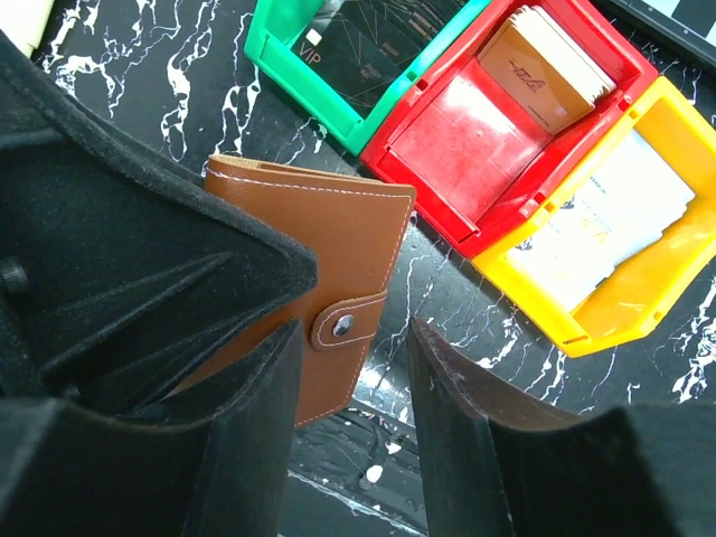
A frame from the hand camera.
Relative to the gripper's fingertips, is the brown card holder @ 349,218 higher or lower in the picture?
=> higher
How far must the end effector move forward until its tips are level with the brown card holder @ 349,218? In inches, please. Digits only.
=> 1.0
